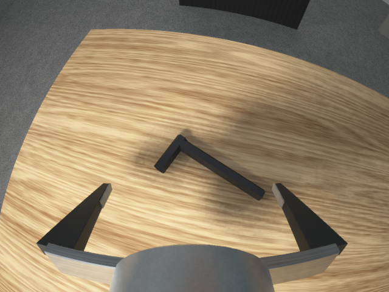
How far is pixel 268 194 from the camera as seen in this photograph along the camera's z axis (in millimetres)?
149

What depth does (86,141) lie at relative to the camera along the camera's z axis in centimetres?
16.2

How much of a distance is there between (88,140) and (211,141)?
0.11 metres

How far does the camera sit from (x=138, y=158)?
158mm

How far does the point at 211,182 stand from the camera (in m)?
0.15

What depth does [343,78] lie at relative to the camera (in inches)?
8.02

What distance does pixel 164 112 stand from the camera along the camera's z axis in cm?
17.4

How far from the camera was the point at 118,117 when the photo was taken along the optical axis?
171 millimetres

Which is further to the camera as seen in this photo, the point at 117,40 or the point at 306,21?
the point at 306,21

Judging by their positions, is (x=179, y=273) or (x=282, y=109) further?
(x=282, y=109)

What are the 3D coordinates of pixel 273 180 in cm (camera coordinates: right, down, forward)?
(6.3, 2.8, 15.4)

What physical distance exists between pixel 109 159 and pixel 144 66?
0.10 metres

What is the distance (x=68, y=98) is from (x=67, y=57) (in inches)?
46.18

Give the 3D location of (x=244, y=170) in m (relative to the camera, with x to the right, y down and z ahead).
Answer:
(0.040, 0.019, 0.157)

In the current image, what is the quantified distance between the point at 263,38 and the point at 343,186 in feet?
3.98

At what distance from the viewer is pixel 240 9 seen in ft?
3.77
